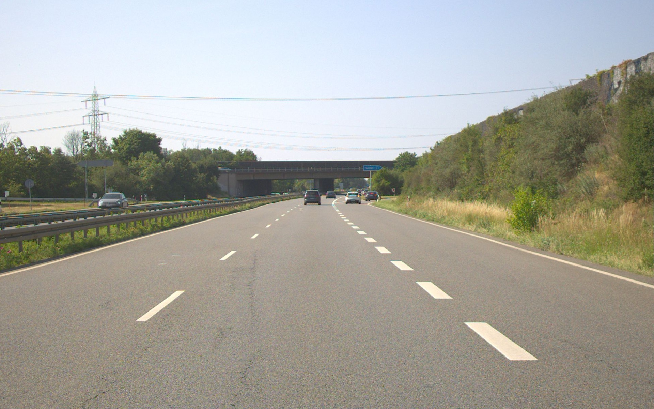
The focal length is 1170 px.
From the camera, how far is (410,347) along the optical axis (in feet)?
37.9

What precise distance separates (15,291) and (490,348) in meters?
9.13

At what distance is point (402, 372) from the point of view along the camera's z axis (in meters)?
9.90

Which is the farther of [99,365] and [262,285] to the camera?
[262,285]

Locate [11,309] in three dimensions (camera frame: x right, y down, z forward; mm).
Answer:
(-4085, 1410, 15222)

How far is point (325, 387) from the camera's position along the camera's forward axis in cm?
906

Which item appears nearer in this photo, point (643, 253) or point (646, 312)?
point (646, 312)

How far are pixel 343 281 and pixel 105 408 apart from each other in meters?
11.9

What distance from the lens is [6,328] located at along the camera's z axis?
13.0 m

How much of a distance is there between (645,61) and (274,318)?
141 feet

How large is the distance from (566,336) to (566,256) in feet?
49.4

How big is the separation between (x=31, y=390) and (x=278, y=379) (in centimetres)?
194

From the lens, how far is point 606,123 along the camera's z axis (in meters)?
49.8

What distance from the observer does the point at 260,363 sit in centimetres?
1035

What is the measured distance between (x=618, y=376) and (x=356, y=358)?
234 centimetres

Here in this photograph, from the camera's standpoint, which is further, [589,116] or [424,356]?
[589,116]

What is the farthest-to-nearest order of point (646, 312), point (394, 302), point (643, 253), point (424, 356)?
point (643, 253) → point (394, 302) → point (646, 312) → point (424, 356)

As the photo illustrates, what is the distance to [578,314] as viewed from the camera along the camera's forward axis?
14596mm

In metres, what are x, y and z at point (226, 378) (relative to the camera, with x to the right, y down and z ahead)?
(-0.80, 1.44, 9.47)

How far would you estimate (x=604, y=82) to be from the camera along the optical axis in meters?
61.3

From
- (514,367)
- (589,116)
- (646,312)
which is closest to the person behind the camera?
(514,367)

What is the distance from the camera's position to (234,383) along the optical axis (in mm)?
9341

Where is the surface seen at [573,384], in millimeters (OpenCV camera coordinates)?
(1991, 1468, 9343)
